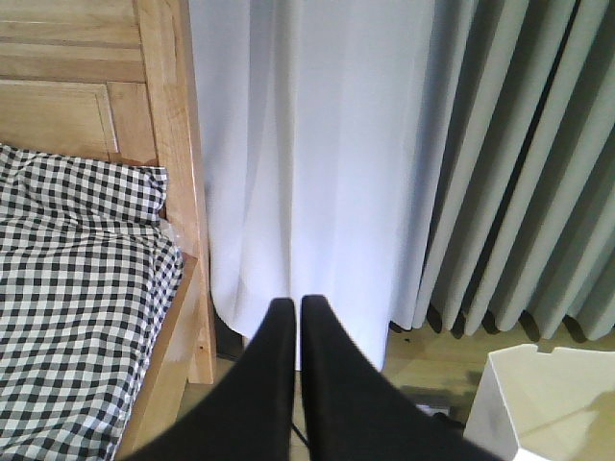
Input: Estimate the camera's range to the surface at (281, 427). [cm] Use a full sentence.
Output: Seen from the camera, the surface at (281, 427) lies at a depth of 6.5 cm.
Input: need distance the surface at (595, 245) to the surface at (425, 124)
[cm] Use a full sentence.
Output: In the real scene, the surface at (595, 245) and the surface at (425, 124) are separated by 53.5 cm, point to point.
Input: Say which is more distant from the camera: the surface at (447, 358) or the surface at (425, 124). Use a full sentence.
Output: Of the surface at (447, 358) and the surface at (425, 124), the more distant from the viewpoint is the surface at (447, 358).
Input: camera to the surface at (418, 23) distance pls
[cm] Use a full sentence.
Output: The z-distance from the camera to the surface at (418, 23) is 79.4 cm.
Input: Now determine: the surface at (595, 245) or the surface at (514, 28), which is farther from the camera? Use a full sentence.
Output: Of the surface at (595, 245) and the surface at (514, 28), the more distant from the viewpoint is the surface at (595, 245).
